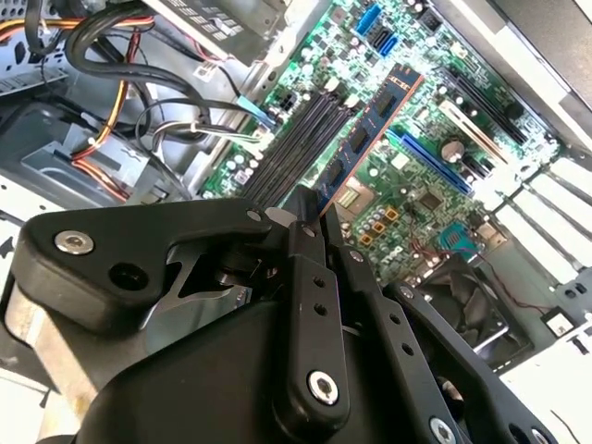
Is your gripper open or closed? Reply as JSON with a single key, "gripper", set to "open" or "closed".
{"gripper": "closed"}

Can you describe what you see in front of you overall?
I'm looking into an open desktop computer case, with a green motherboard, memory slots, bundles of cables and a dark fan. My black gripper reaches in from the bottom of the view, and a blue circuit stick with dark chips is at its fingertips, near the memory slots.

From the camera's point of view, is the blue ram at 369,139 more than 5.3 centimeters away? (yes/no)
yes

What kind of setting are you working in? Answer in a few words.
Inside an open computer case

